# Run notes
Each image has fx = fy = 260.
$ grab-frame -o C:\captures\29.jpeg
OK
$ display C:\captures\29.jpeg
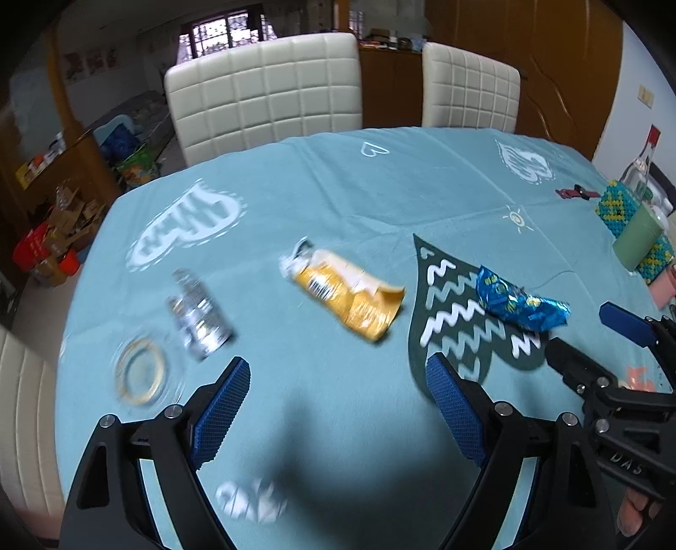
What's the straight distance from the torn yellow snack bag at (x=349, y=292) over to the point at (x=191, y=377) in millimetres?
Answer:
141 millimeters
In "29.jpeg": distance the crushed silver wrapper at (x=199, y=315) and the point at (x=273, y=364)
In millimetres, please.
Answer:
76 millimeters
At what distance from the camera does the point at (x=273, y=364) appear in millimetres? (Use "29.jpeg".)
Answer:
179 millimeters
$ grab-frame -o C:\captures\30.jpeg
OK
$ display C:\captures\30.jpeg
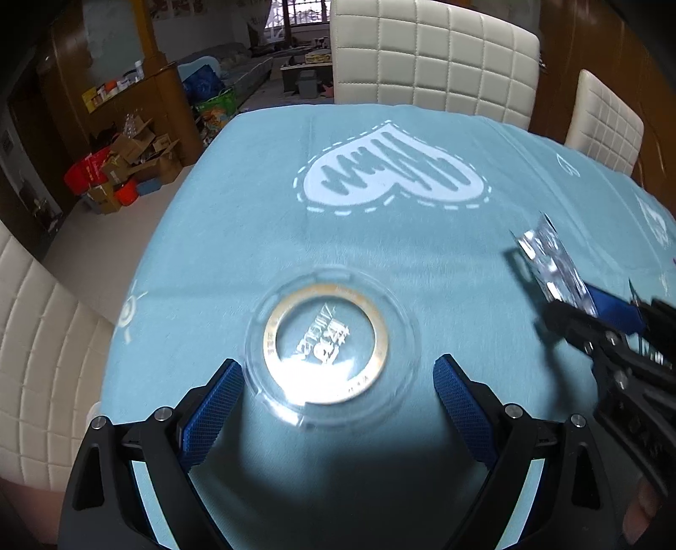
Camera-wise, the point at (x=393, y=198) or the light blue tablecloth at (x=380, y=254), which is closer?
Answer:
The light blue tablecloth at (x=380, y=254)
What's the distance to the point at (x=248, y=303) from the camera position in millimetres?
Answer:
138 millimeters
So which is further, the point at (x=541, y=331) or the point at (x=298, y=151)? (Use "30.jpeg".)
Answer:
The point at (x=298, y=151)
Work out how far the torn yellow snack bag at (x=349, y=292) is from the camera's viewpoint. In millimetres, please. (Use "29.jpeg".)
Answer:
189 millimeters
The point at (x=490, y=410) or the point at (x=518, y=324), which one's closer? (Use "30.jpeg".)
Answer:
The point at (x=490, y=410)
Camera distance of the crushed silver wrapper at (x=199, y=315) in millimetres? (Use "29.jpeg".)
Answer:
192 millimeters
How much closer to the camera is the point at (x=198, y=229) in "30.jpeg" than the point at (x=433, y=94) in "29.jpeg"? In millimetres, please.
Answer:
321 millimeters
